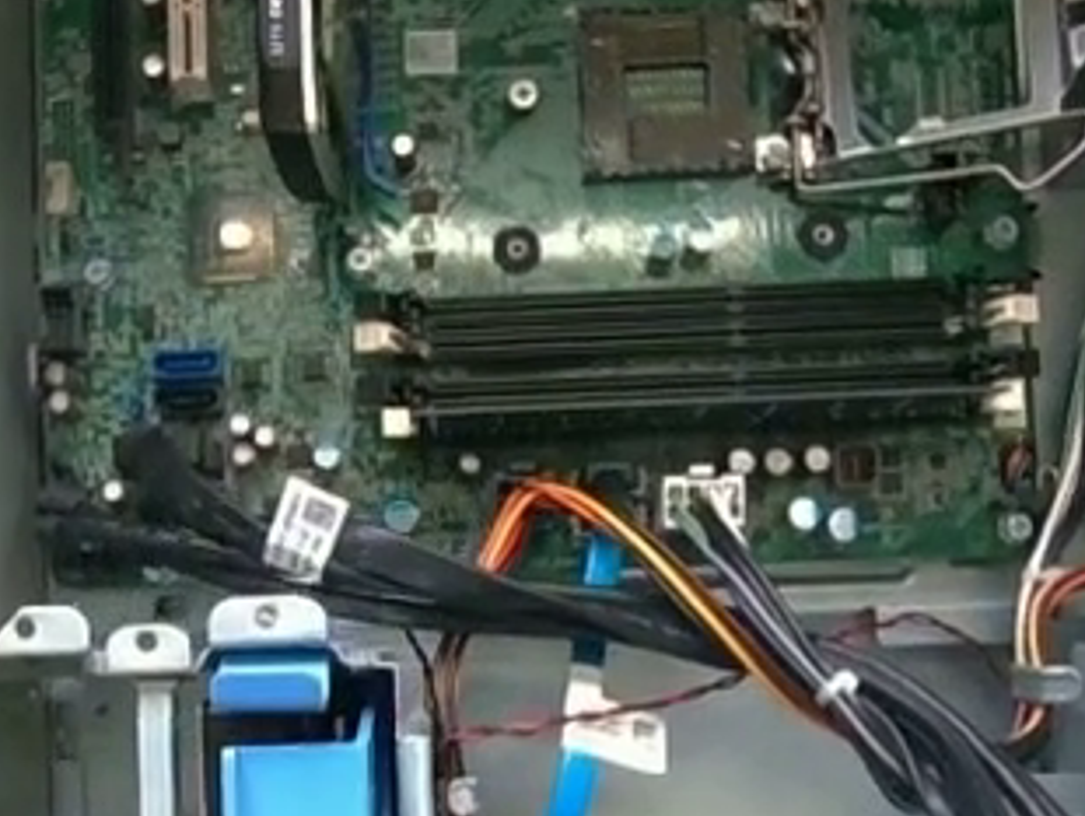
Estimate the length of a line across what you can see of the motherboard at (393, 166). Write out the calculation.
Actual size ≈ 23.1 cm
Endpoints: (43, 166), (1006, 166)
Size in pixels = 1006 - 43 = 963 px
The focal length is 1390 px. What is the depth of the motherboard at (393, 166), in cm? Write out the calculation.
Distance = focal length * actual size / size in pixels = 1390 * 23.1 / 963 = 33.3 cm
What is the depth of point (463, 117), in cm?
34.5
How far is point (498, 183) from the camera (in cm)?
34.5
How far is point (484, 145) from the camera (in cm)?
34.5
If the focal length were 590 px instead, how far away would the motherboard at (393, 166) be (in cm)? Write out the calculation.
Distance = focal length * actual size / size in pixels = 590 * 23.1 / 963 = 14.2 cm
